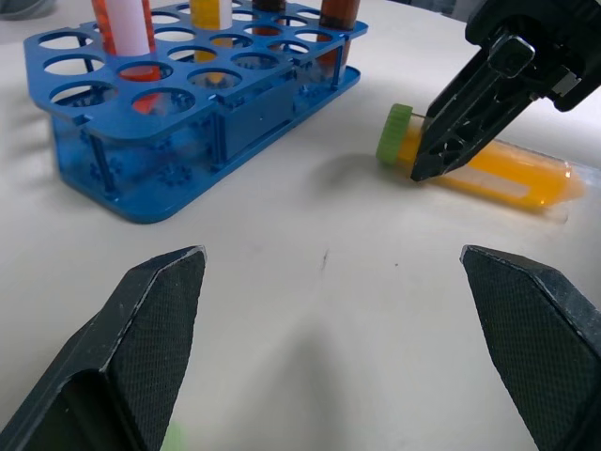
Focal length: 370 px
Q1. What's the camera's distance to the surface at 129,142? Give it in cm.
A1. 14.5 cm

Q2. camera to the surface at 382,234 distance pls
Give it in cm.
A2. 18.1 cm

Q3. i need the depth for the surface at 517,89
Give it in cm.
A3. 15.8 cm

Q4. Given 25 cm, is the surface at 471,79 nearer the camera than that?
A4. Yes

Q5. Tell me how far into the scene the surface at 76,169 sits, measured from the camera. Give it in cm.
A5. 18.7 cm

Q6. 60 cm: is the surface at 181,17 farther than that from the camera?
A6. No

